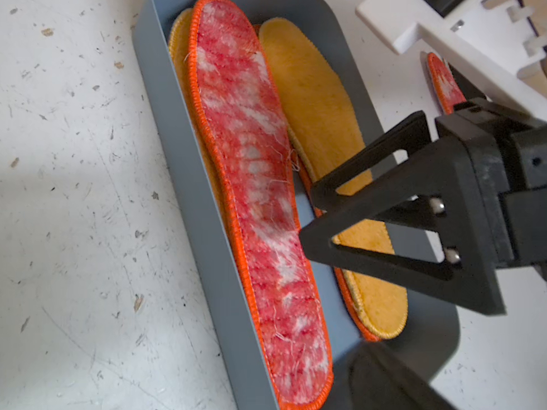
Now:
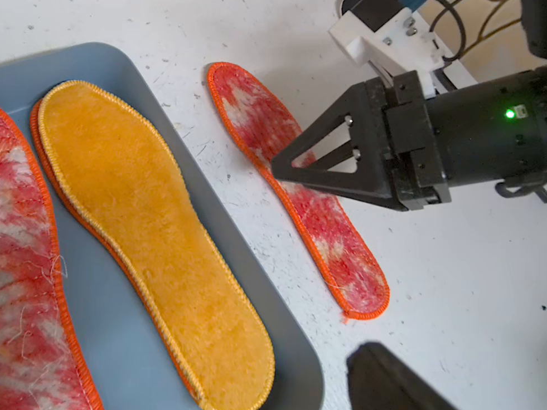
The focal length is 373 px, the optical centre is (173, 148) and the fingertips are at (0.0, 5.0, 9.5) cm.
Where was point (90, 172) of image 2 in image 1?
[294, 97]
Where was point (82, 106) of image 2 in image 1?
[293, 42]
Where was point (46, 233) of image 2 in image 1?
[283, 129]
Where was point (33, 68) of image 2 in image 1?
out of view
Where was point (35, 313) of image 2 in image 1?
[276, 189]
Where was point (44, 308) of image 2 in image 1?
[282, 188]
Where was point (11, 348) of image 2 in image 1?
[261, 209]
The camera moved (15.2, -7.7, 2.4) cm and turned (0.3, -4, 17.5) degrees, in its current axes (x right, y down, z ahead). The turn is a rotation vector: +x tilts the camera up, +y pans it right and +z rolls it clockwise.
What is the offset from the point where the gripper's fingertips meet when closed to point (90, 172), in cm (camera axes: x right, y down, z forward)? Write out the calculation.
In image 1: (294, 97)
Lens distortion: small
Without the rotation = (294, 97) rotated by (-0.3, 4, -17.5) degrees = (302, 59)
Shift in x = 302 − 90 = 212 px
Pixels from centre = 302 − 173 = 129 px
Depth = (focal length × move right − pixels from centre × move ahead) ÷ shift = (373 × 15.2 − 129 × 2.4) ÷ 212 = (5669.6 − 309.6) ÷ 212 = 5360 ÷ 212 = 25.3 cm
Right of the camera = (x − centre x) × depth ÷ focal length = (90 − 173) × 25.3 ÷ 373 = -5.6 cm
Down from the camera = (y − centre y) × depth ÷ focal length = (172 − 148) × 25.3 ÷ 373 = 1.6 cm
Offset = (right, down, depth) − fingertips = (-5.6, 1.6, 25.3) − (0.0, 5.0, 9.5) = (-5.6, -3.4, 15.8) cm
Is that point where the fingertips would close? no
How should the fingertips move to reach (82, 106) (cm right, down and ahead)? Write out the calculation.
In image 1: (293, 42)
Lens distortion: small
Without the rotation = (293, 42) rotated by (-0.3, 4, -17.5) degrees = (283, 6)
Shift in x = 283 − 82 = 201 px
Pixels from centre = 283 − 173 = 110 px
Depth = (focal length × move right − pixels from centre × move ahead) ÷ shift = (373 × 15.2 − 110 × 2.4) ÷ 201 = (5669.6 − 264) ÷ 201 = 5405.6 ÷ 201 = 26.9 cm
Right of the camera = (x − centre x) × depth ÷ focal length = (82 − 173) × 26.9 ÷ 373 = -6.6 cm
Down from the camera = (y − centre y) × depth ÷ focal length = (106 − 148) × 26.9 ÷ 373 = -3.0 cm
Offset = (right, down, depth) − fingertips = (-6.6, -3.0, 26.9) − (0.0, 5.0, 9.5) = (-6.6, -8.0, 17.4) cm
Is that point where the fingertips would close? no
